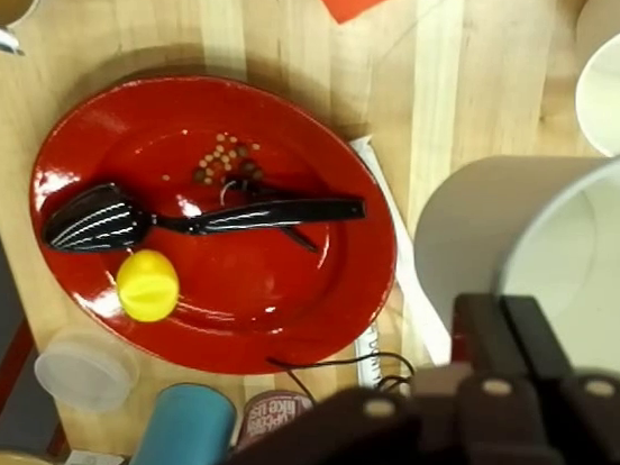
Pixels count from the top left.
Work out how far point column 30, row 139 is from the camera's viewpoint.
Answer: The camera is 57.8cm from point column 30, row 139.
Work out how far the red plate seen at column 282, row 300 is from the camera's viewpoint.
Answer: The camera is 62.8cm from the red plate seen at column 282, row 300.
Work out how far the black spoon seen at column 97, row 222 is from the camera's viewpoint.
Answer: The camera is 57.3cm from the black spoon seen at column 97, row 222.
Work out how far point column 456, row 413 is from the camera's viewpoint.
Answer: The camera is 11.8cm from point column 456, row 413.
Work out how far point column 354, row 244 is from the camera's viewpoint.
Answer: The camera is 57.1cm from point column 354, row 244.
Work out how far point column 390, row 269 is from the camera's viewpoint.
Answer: The camera is 56.6cm from point column 390, row 269.
